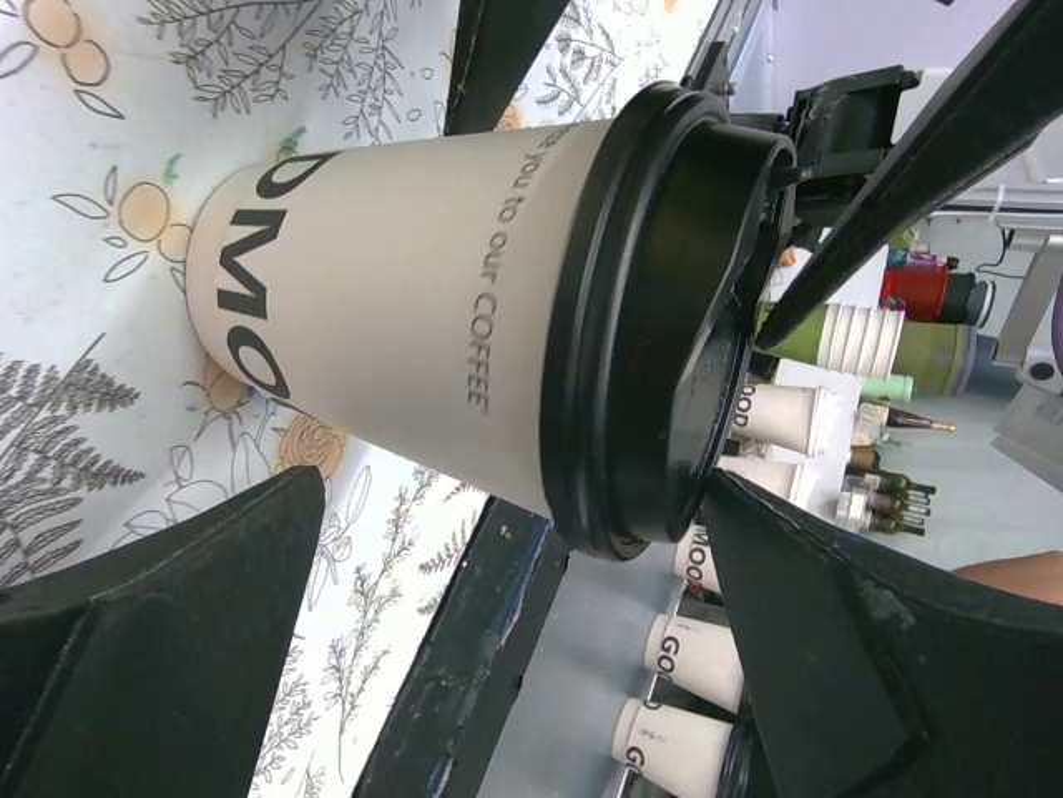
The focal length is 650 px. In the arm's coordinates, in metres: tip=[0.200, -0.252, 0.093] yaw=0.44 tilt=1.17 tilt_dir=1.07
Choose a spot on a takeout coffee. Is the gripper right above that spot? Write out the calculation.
Takeout coffee: at (417, 300)
Going straight down, the gripper lands at: (272, 428)
Error right in the picture ≈ -0.031 m (as if seen from straight overhead; perspective puts the point's pixel right of the landing spot)
Error up in the picture ≈ 0.047 m
Picture right, in the arm's axes = (cos(yaw), sin(yaw)) = (cos(0.44), sin(0.44)) = (0.905, 0.426)
Picture up, in the arm's axes = (-sin(yaw), cos(yaw)) = (-0.426, 0.905)
Move = error right · picture right + error up · picture up = -0.031 · (0.905, 0.426) + 0.047 · (-0.426, 0.905) = (-0.048, 0.029) m
New position = tip + move = (0.200, -0.252) + (-0.048, 0.029) = (0.152, -0.223) m
Length of the move = √((-0.048)² + 0.029²) = 0.056 m
Lined up (within 0.02 m)? 0.056 ≥ 0.02, so no
